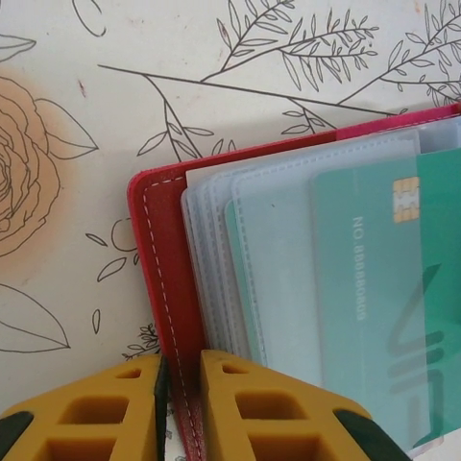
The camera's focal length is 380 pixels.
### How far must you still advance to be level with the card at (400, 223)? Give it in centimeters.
About 1.8cm

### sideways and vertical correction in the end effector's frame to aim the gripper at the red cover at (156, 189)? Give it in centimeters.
Left 0.6cm, up 4.3cm

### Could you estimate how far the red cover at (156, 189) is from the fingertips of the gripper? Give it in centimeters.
About 4.5cm

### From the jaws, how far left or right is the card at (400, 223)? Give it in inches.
Right 2.2in

